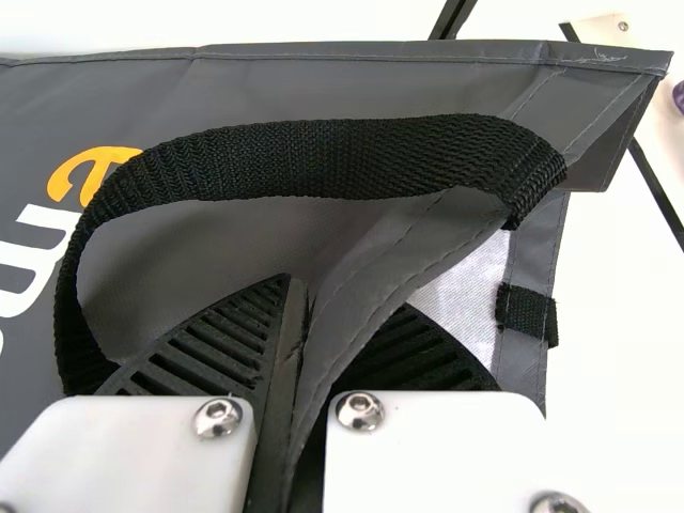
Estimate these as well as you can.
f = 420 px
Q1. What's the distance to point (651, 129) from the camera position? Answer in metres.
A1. 0.497 m

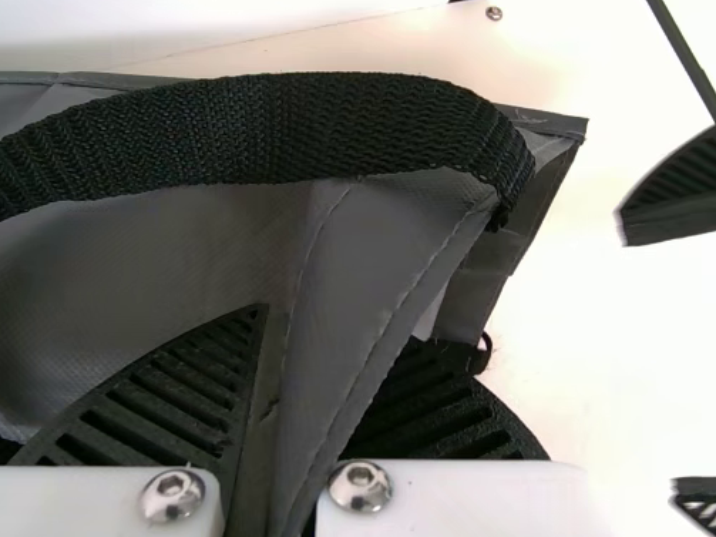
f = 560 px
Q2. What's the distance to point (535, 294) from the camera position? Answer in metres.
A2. 0.414 m

